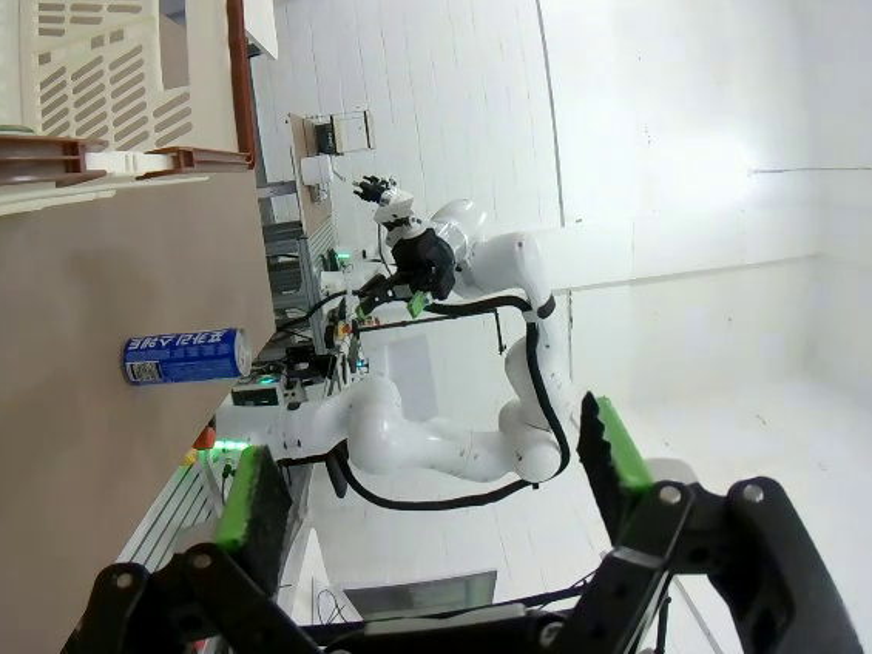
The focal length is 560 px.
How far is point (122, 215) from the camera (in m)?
0.57
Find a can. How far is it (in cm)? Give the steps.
Position in the image: (206, 353)
Edge pixels: (185, 333), (189, 381)
Span in pixels = √((189 - 185)² + (381 - 333)²) = 48 px
Real span ≈ 4.9 cm
Depth = focal length · real span / span in pixels = 560 · 4.9 / 48 = 57.2 cm
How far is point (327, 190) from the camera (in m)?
3.08
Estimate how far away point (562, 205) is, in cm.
422.3
